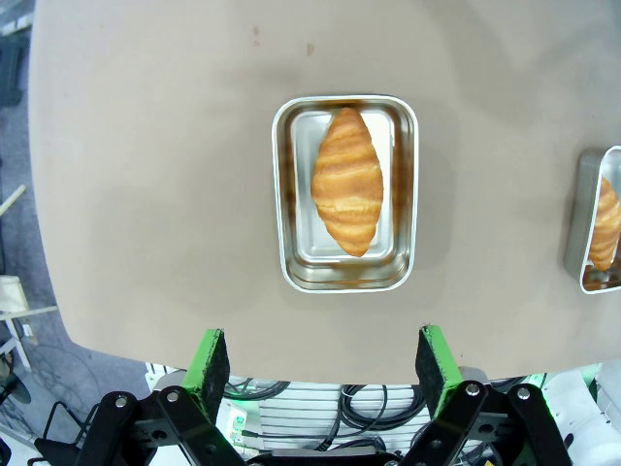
The golden croissant at (347, 186) — how long is it (meters)? Roughly is fine. 0.13
How much jaw opening does the golden croissant at (347, 186) require (meters)? Roughly is fine. 0.06
Range to the golden croissant at (347, 186) (meters)? Roughly is fine. 0.31
